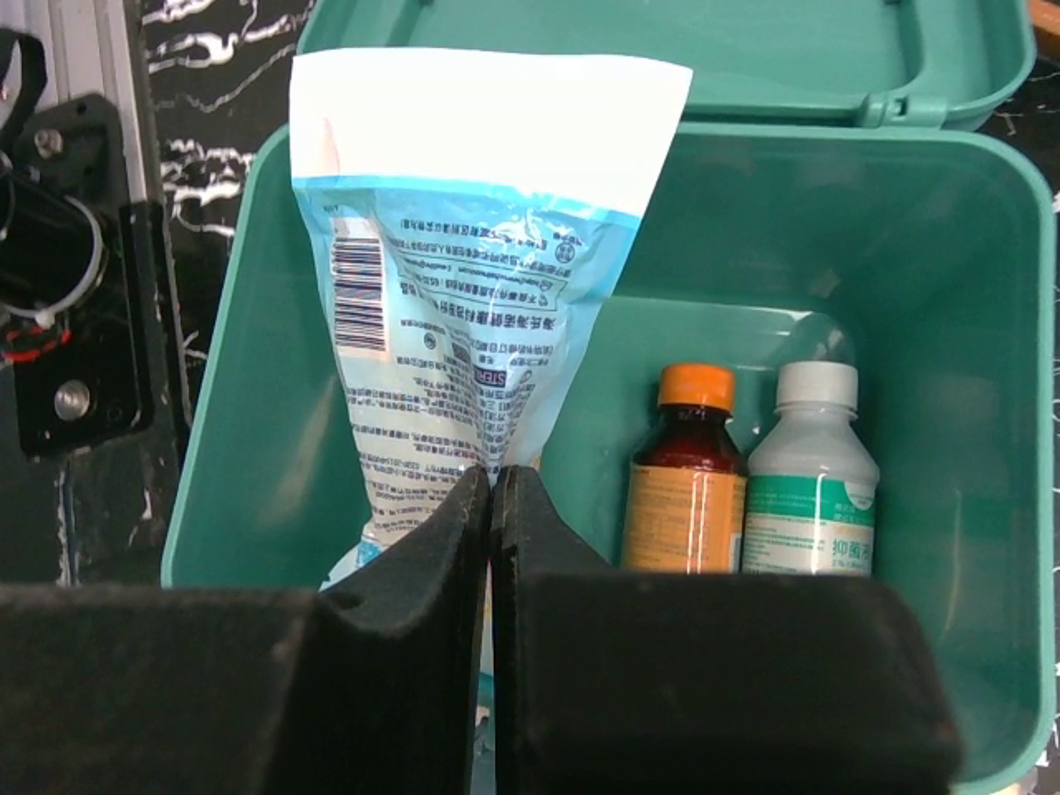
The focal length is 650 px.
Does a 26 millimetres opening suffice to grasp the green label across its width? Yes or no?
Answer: yes
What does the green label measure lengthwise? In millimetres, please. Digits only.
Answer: 42
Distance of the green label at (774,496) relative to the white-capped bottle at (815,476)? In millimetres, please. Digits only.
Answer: 16
